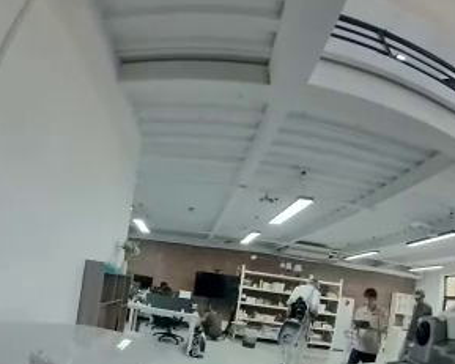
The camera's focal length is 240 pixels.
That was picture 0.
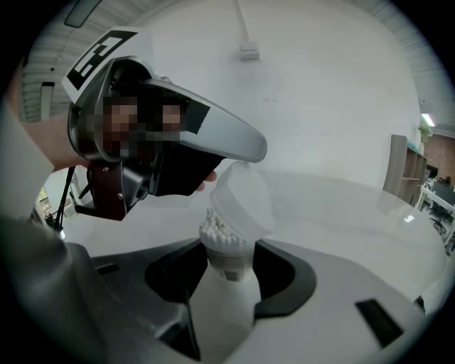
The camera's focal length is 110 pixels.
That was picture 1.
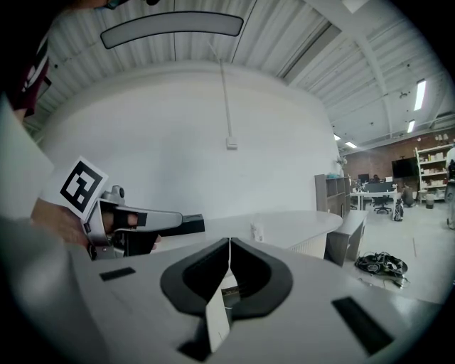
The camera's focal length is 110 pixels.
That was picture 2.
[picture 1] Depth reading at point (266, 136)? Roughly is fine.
0.4m
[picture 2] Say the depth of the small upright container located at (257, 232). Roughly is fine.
0.4m
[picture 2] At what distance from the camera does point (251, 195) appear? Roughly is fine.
0.8m
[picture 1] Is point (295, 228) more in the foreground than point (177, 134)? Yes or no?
no
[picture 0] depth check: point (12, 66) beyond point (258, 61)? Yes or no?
no
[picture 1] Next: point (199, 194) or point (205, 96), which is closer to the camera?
point (199, 194)
